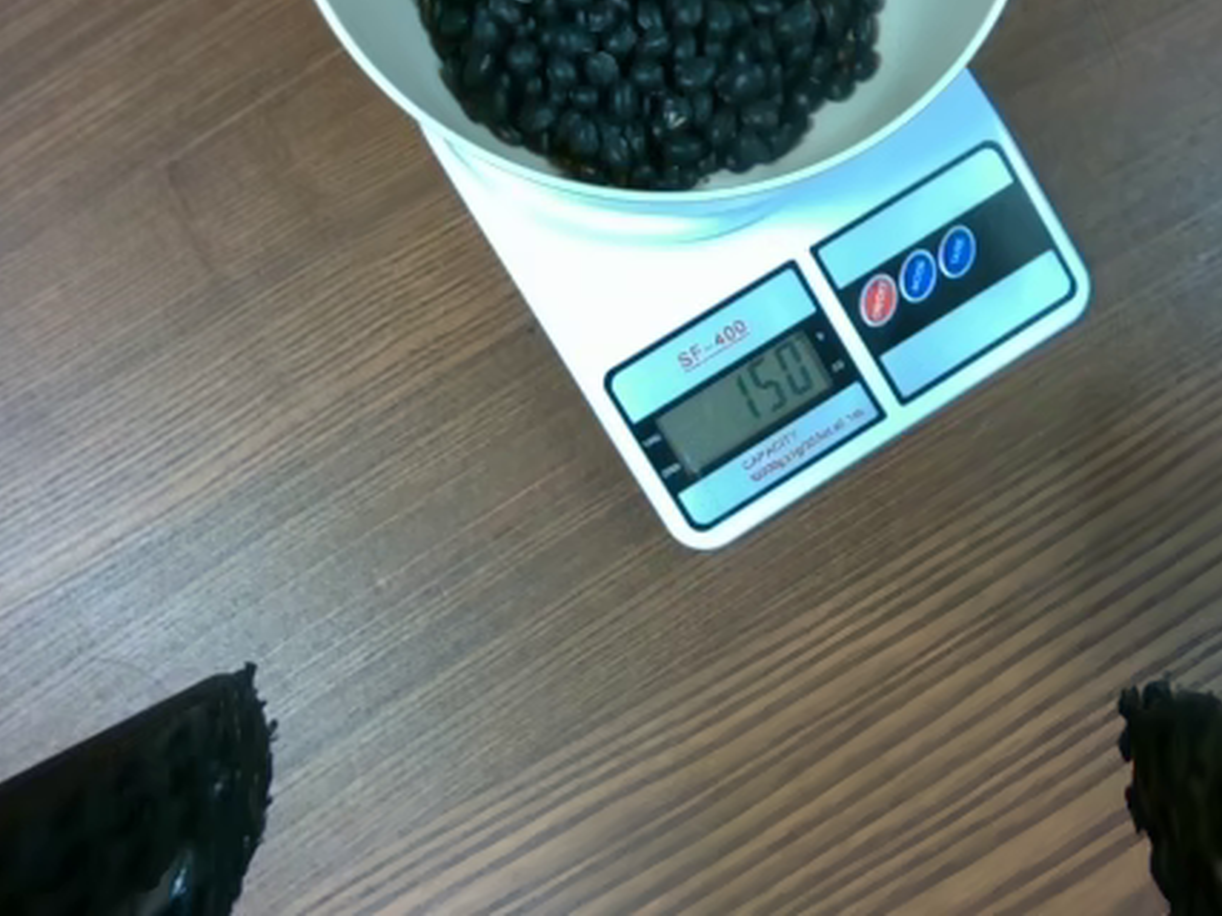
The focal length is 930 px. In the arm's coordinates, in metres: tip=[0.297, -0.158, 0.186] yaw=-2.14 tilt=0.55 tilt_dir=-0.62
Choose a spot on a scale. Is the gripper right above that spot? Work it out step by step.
Scale: at (951, 316)
Going straight down, the gripper lands at: (698, 569)
Error right in the image ≈ 0.077 m
Error up in the image ≈ 0.079 m
Image right, in the arm's axes = (cos(yaw), sin(yaw)) = (cos(-2.14), sin(-2.14)) = (-0.539, -0.842)
Image up, in the arm's axes = (-sin(yaw), cos(yaw)) = (0.842, -0.539)
Move = error right × image right + error up × image up = 0.077 × (-0.539, -0.842) + 0.079 × (0.842, -0.539) = (0.025, -0.107) m
Goal = tip + move = (0.297, -0.158) + (0.025, -0.107) = (0.322, -0.265) m
Length of the move = √(0.025² + (-0.107)²) = 0.110 m
Lined up (within 0.02 m)? 0.110 ≥ 0.02, so no
